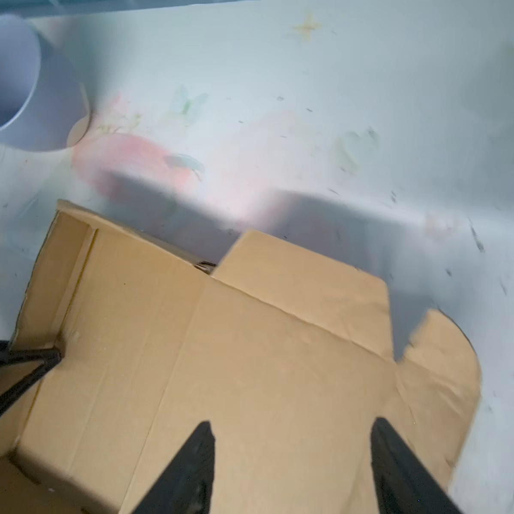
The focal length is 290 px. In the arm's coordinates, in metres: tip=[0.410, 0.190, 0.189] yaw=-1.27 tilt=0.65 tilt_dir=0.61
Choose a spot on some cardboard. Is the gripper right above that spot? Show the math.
Cardboard: at (257, 347)
Going straight down, the gripper lands at: (323, 367)
Error right in the image ≈ -0.052 m
Error up in the image ≈ 0.013 m
Image right, in the arm's axes = (cos(yaw), sin(yaw)) = (cos(-1.27), sin(-1.27)) = (0.296, -0.955)
Image up, in the arm's axes = (-sin(yaw), cos(yaw)) = (0.955, 0.296)
Move = error right × image right + error up × image up = -0.052 × (0.296, -0.955) + 0.013 × (0.955, 0.296) = (-0.003, 0.054) m
Target = tip + move = (0.410, 0.190) + (-0.003, 0.054) = (0.407, 0.244) m
Distance to move = √((-0.003)² + 0.054²) = 0.054 m
Lined up (within 0.02 m)? 0.054 ≥ 0.02, so no
